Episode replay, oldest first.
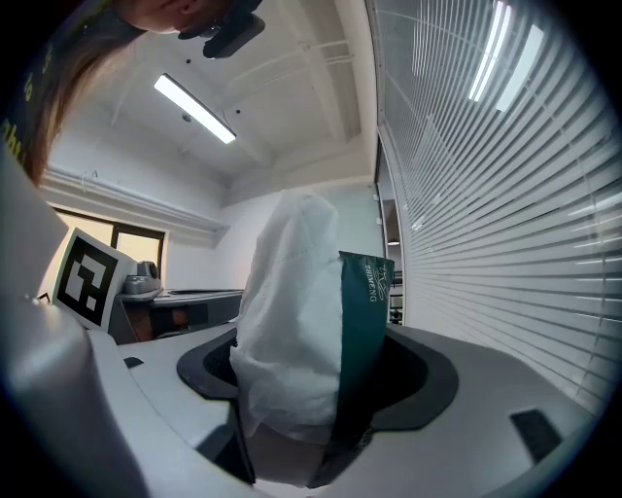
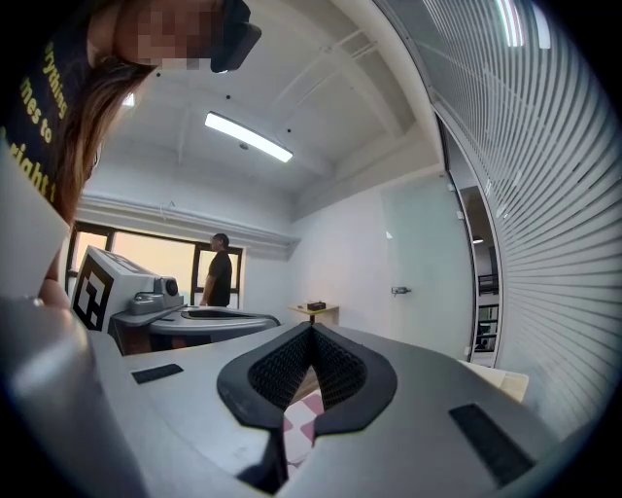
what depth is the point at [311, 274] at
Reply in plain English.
2.83m.

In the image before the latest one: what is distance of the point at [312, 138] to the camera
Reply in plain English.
Around 2.33m.

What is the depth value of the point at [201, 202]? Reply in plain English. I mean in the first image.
Its depth is about 2.53m.

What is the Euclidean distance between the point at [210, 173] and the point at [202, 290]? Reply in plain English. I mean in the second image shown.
Best guess: 2.29m.

